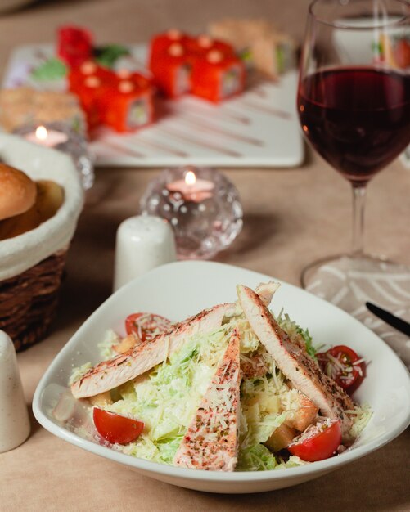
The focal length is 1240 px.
**Question:** What's the grasp width for the glass candle holder near column 195, row 209? Measure in millimetres.
**Answer:** 79 millimetres

**Question:** Can u tell how long the chicken breast slice near column 146, row 354 is
Measure in millimetres.
**Answer:** 109 millimetres

**Question:** Quick check: width of the white salt shaker near column 141, row 247? Measure in millimetres.
**Answer:** 41 millimetres

**Question:** The chicken breast slice near column 146, row 354 — depth? Measure in millimetres.
**Answer:** 748 millimetres

